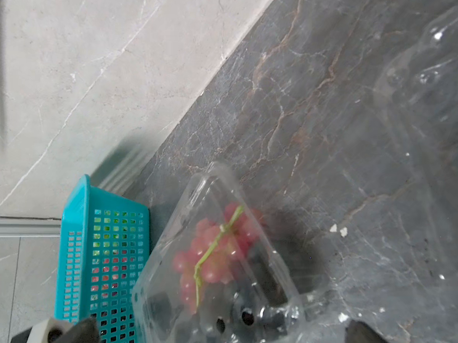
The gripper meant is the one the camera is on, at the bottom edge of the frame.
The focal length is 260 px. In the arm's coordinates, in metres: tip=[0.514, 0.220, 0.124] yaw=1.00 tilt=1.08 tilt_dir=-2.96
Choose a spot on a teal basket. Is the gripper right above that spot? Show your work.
Teal basket: at (105, 224)
Where the gripper would land: (363, 300)
Error right in the image ≈ -0.309 m
Error up in the image ≈ 0.061 m
Image right, in the arm's axes = (cos(yaw), sin(yaw)) = (cos(1.00), sin(1.00)) = (0.540, 0.841)
Image up, in the arm's axes = (-sin(yaw), cos(yaw)) = (-0.841, 0.540)
Move = error right * image right + error up * image up = -0.309 * (0.540, 0.841) + 0.061 * (-0.841, 0.540) = (-0.218, -0.227) m
Target = tip + move = (0.514, 0.220) + (-0.218, -0.227) = (0.296, -0.007) m
Length of the move = sqrt((-0.218)^2 + (-0.227)^2) = 0.315 m
Lined up (within 0.02 m)? 0.315 >= 0.02, so no
